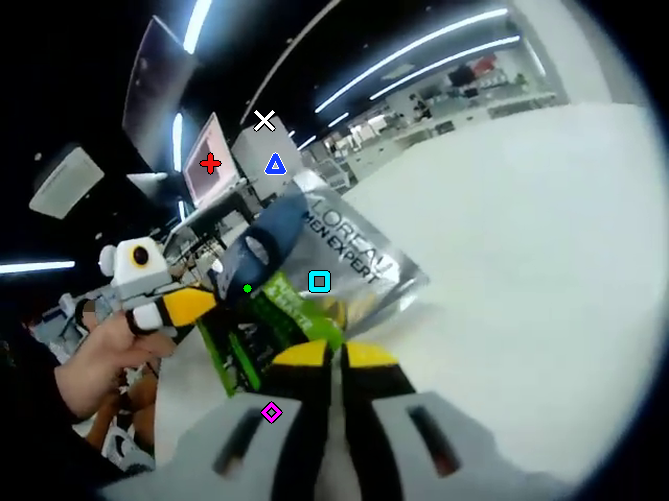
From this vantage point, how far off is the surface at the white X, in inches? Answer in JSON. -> {"result_in": 164.1}
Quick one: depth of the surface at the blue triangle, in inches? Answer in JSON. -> {"result_in": 167.2}
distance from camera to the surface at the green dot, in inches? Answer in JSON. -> {"result_in": 5.4}
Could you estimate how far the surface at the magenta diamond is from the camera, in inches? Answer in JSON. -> {"result_in": 2.1}
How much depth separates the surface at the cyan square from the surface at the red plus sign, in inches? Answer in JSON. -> {"result_in": 17.7}
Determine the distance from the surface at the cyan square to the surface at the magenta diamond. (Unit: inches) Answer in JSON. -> {"result_in": 3.4}
